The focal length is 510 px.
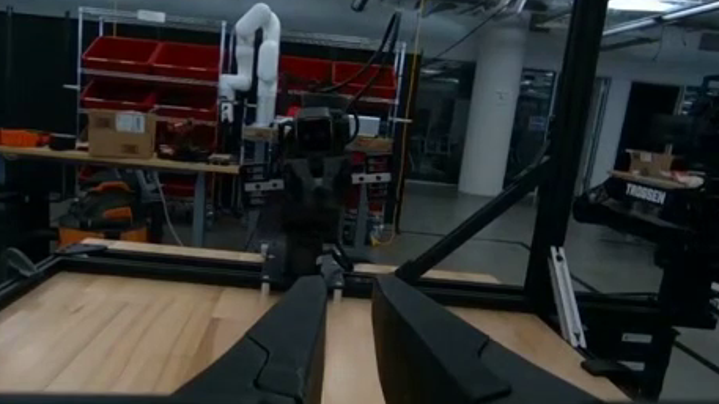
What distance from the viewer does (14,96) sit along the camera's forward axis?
344.4 cm

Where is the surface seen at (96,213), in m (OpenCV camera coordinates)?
(-1.474, 0.062, 2.723)

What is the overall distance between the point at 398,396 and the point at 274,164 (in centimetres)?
54.5

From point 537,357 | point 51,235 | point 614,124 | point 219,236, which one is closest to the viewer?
point 537,357

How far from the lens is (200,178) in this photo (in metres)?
2.961

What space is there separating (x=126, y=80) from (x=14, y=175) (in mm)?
940

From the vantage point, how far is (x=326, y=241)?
79.0cm

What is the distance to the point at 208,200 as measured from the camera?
3.352 m

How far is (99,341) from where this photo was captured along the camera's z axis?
0.526 metres

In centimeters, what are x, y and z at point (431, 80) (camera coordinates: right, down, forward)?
(70.1, -119.2, 514.8)

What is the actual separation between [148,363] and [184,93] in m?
3.176

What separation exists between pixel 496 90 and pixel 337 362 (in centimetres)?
496.1

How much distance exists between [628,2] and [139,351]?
220.77 inches

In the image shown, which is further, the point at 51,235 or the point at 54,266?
the point at 51,235

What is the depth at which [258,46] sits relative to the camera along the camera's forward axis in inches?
107.56

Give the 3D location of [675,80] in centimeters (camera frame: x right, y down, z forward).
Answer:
(300.5, -115.3, 516.5)

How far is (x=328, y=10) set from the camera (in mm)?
5026

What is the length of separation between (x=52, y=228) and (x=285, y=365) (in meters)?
3.094

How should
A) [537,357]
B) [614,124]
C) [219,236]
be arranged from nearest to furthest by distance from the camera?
1. [537,357]
2. [219,236]
3. [614,124]

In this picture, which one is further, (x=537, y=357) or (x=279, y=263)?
(x=279, y=263)

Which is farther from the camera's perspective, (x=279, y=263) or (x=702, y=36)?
(x=702, y=36)

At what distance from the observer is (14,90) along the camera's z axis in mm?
3447

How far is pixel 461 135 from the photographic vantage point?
5.224m
